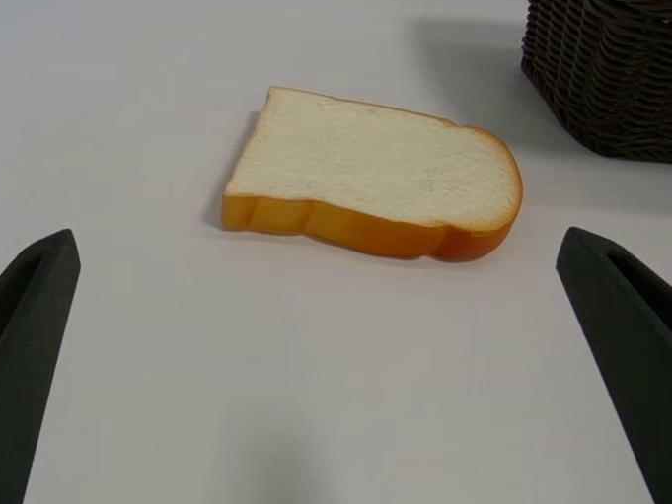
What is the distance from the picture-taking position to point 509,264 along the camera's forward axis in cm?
29.6

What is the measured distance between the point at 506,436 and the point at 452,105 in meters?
0.253

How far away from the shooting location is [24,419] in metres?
0.087

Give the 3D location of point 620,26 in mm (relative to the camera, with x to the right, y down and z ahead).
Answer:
(138, -110, 327)

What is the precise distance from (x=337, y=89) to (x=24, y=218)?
0.217 meters

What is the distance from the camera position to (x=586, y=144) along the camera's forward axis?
1.288 ft

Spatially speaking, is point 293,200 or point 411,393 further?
point 293,200

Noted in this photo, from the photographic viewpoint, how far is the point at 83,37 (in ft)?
1.406

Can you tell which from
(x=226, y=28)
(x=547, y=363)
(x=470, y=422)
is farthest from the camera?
(x=226, y=28)

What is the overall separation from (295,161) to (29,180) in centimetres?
12.9

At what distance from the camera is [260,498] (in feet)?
0.620

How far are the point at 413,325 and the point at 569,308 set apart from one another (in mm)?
72

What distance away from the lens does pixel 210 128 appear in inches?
13.99

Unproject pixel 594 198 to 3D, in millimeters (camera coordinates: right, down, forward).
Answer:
(136, -28, 351)

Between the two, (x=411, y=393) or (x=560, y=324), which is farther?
(x=560, y=324)

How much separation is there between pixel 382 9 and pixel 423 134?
248mm

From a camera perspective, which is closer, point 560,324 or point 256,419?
point 256,419

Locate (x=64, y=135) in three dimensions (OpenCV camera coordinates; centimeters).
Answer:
(-14.5, -6.2, 33.0)

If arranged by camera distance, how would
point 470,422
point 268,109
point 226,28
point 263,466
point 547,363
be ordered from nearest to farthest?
point 263,466 → point 470,422 → point 547,363 → point 268,109 → point 226,28

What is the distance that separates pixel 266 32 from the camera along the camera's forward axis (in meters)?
0.473

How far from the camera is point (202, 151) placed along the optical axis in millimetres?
336

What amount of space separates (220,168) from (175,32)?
18.3 centimetres

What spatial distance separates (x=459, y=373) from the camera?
0.240 meters
